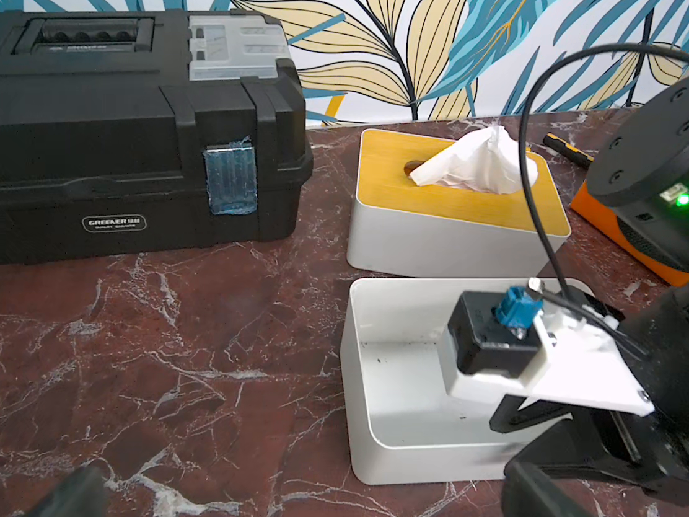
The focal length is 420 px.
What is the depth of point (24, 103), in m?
0.34
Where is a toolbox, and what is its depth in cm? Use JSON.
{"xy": [28, 138], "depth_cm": 34.5}
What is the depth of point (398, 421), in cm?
37.2
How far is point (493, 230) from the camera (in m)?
0.41
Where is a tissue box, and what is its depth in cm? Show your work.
Position in the image: (424, 231)
Edge pixels: (354, 198), (530, 220)
Apparent size = √((530 - 354)² + (220 - 198)²) = 177 px
Real size ≈ 17.4 cm
Depth = focal length · real size / apparent size = 420 · 17.4 / 177 = 41.3 cm
